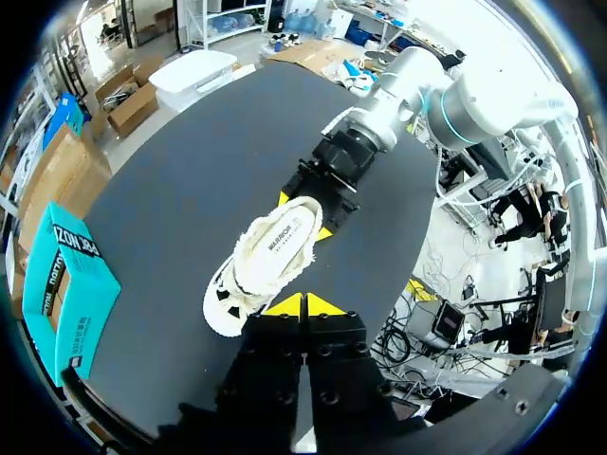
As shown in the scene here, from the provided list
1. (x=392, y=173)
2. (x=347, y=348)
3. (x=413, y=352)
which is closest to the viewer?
(x=347, y=348)

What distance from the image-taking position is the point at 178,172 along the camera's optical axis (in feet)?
1.160

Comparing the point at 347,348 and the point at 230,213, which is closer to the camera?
the point at 347,348

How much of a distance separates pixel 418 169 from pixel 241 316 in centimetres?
55.1

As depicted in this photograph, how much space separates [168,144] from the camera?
1.217 ft

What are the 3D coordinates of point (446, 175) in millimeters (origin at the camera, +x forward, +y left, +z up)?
(1508, -1320, 444)

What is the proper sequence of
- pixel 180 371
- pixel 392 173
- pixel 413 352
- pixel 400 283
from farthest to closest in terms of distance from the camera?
pixel 413 352
pixel 392 173
pixel 400 283
pixel 180 371

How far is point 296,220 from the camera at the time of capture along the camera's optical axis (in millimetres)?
337

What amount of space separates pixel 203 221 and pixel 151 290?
17.0 centimetres

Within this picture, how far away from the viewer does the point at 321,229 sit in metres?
0.329

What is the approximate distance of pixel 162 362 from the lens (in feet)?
0.746

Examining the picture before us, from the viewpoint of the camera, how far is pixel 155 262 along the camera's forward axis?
28.9cm

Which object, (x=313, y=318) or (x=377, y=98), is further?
(x=377, y=98)

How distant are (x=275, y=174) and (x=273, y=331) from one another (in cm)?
34.9

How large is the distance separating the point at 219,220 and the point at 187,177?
125 millimetres

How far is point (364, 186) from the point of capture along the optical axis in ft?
1.392

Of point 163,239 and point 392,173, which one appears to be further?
point 392,173

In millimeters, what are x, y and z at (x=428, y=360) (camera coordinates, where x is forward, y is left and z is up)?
(776, -697, -784)

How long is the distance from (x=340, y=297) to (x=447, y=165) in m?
1.910

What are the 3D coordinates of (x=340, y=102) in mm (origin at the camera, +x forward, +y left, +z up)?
(517, -103, 360)

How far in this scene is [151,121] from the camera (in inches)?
48.65

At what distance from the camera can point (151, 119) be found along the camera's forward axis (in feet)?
4.075

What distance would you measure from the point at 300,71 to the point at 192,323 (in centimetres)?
77.3
